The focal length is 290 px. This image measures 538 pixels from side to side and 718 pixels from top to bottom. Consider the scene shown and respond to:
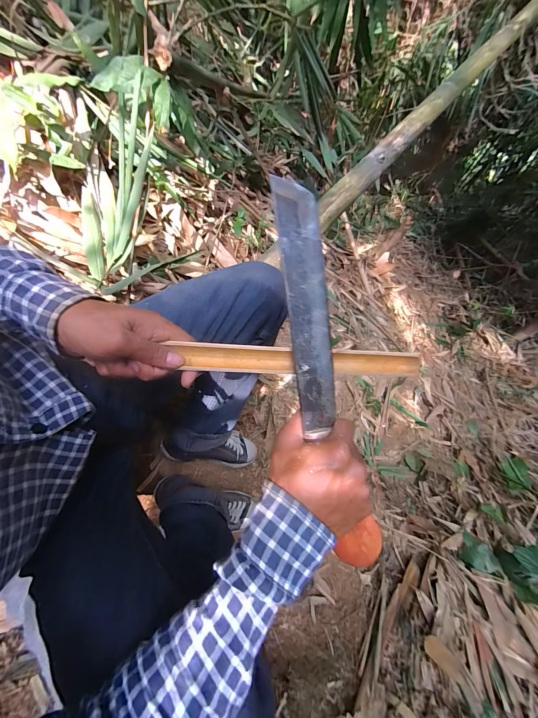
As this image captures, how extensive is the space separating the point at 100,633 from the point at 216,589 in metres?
0.16

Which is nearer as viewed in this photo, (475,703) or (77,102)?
(475,703)

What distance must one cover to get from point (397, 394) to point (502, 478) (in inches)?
22.74

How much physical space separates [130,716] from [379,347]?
1.75 m

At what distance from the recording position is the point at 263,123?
164.1 centimetres

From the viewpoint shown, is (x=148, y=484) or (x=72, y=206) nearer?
(x=148, y=484)

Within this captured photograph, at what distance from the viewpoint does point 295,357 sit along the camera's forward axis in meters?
0.28

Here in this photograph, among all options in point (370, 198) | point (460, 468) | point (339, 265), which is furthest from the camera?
point (370, 198)

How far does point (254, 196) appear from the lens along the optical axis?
4.879 feet

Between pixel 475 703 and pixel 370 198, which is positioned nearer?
pixel 475 703

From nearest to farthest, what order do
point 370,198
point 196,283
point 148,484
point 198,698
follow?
1. point 198,698
2. point 196,283
3. point 148,484
4. point 370,198

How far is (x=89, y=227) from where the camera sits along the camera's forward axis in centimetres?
67.8

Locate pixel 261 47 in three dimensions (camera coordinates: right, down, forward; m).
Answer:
(-0.052, -2.136, 1.989)

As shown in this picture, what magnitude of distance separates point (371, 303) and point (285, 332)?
71.2cm

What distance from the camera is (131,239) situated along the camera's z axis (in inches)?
24.46

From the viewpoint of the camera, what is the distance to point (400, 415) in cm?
144.4

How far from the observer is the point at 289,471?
0.26m

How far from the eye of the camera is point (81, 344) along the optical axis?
0.794 feet

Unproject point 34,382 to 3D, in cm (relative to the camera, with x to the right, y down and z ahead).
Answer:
(-26.1, 2.6, 32.3)

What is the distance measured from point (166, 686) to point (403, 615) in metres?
0.74

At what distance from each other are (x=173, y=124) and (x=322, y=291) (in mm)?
1137

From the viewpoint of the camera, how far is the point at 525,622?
766mm

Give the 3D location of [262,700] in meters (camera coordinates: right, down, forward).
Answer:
(-0.006, 0.316, 0.268)
